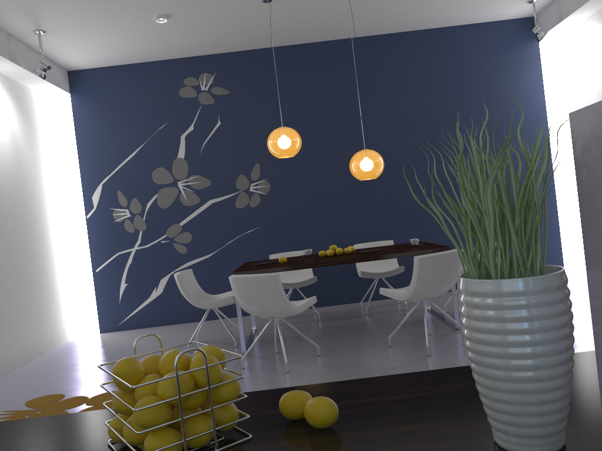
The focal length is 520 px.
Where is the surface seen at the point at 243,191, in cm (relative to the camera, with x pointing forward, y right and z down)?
(691, -76, -46)

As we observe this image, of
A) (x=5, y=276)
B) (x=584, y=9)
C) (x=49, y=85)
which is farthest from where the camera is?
(x=49, y=85)

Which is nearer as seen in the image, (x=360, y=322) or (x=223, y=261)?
(x=360, y=322)

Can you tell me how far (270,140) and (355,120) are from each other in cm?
200

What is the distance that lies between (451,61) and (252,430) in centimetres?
683

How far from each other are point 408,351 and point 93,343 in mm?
3930

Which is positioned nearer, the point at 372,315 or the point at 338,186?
the point at 372,315

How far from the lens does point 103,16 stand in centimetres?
534

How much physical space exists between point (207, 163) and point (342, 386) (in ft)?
19.9

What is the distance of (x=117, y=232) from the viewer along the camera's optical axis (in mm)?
6906

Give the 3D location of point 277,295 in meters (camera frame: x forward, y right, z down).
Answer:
(4.15, -0.19, 0.56)

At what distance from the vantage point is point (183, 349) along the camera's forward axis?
5.40 metres

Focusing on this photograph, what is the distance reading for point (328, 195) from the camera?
6.92 meters

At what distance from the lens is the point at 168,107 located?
22.6 ft

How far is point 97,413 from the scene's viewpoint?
3.59 ft

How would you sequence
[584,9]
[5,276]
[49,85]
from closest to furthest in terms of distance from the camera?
[5,276], [584,9], [49,85]

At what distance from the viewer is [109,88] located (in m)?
6.88

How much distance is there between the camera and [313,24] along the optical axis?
6.24 metres

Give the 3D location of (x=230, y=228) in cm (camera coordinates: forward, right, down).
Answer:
(691, -93, 4)

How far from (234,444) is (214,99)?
21.2 feet

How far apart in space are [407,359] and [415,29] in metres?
4.61

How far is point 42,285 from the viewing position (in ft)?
20.2

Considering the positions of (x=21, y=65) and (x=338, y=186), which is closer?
(x=21, y=65)
